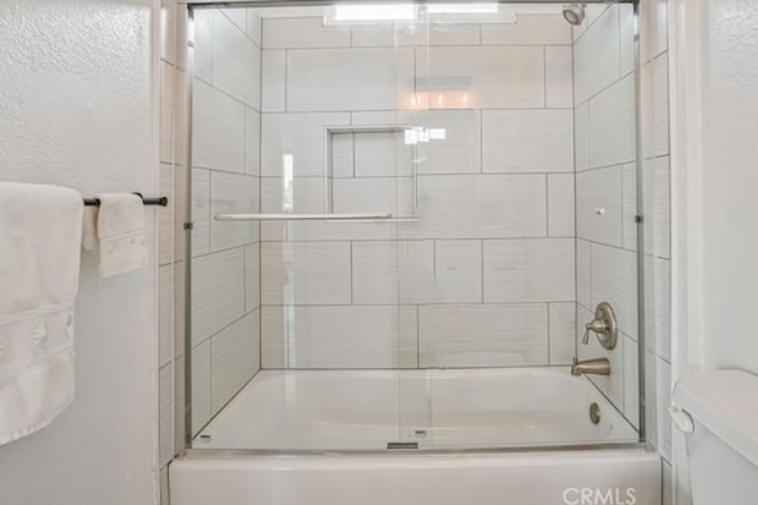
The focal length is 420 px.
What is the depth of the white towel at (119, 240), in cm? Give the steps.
Edges: (119, 192), (123, 274)
Actual size ≈ 17.1 cm
Size in pixels = √((123 - 119)² + (274 - 192)²) = 82 px
Distance from the camera = focal length · actual size / size in pixels = 420 · 17.1 / 82 = 87.6 cm
